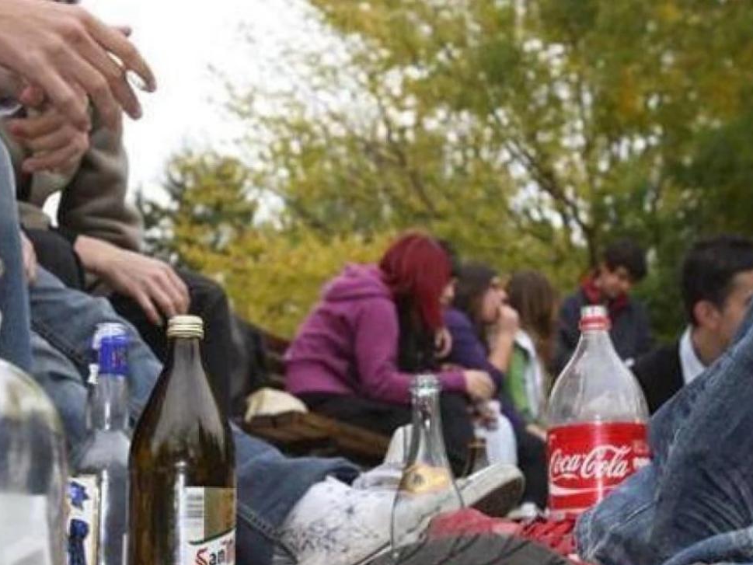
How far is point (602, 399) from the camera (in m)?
3.498
